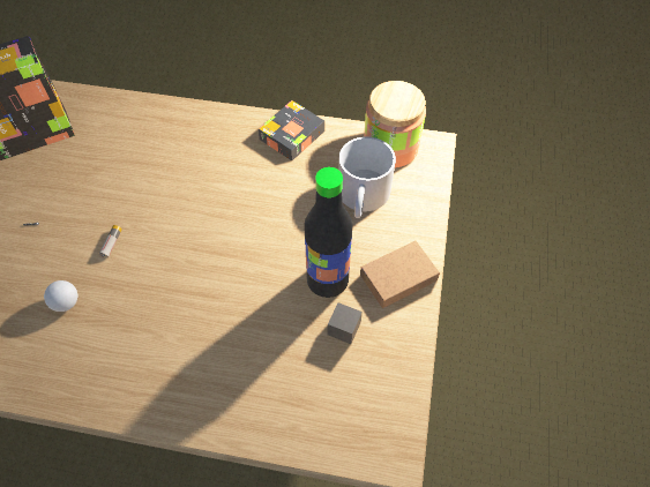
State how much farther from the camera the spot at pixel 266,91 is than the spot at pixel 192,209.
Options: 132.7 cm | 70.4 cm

132.7 cm

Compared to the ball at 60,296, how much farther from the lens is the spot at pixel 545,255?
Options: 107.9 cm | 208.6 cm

107.9 cm

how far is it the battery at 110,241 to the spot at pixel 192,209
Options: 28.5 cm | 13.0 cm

13.0 cm

